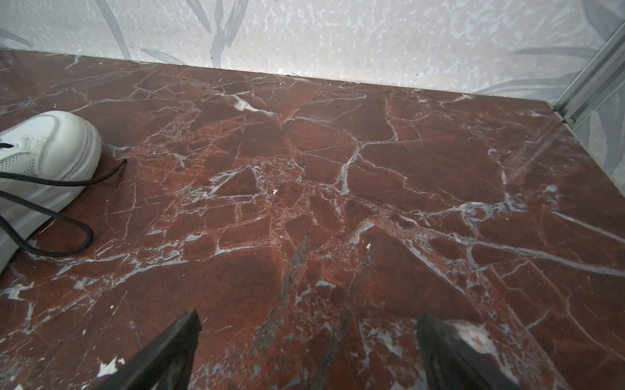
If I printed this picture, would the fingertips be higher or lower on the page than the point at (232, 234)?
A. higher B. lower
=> B
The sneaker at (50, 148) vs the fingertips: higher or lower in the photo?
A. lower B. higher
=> B
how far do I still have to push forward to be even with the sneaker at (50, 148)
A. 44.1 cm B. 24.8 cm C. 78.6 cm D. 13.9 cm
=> D
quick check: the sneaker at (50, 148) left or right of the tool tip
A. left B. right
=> A
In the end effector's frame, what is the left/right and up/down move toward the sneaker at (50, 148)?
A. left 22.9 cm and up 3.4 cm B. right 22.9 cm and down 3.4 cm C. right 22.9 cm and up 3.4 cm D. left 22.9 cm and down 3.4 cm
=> A
